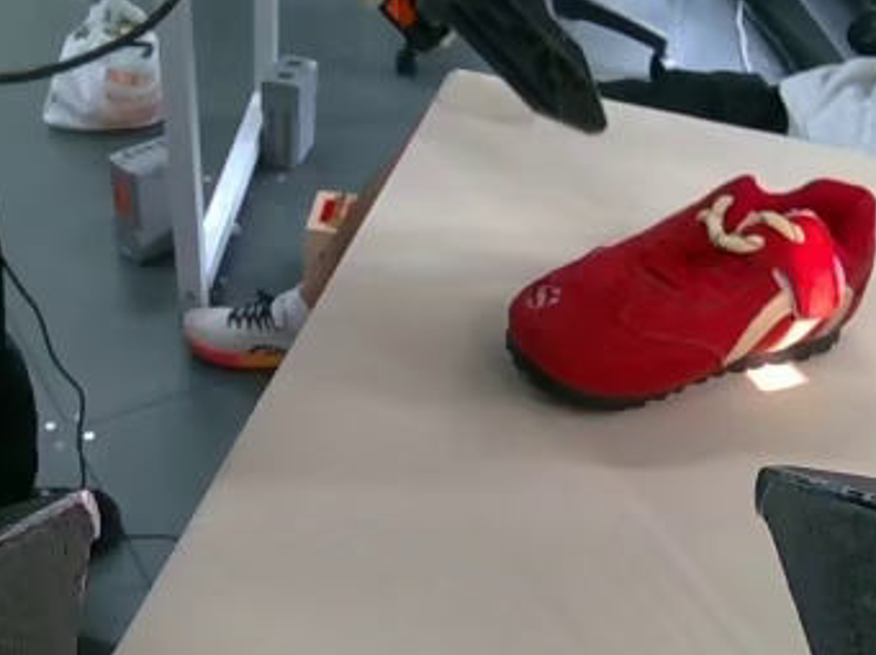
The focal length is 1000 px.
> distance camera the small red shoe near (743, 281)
0.392 metres
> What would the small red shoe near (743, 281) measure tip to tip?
0.156 metres
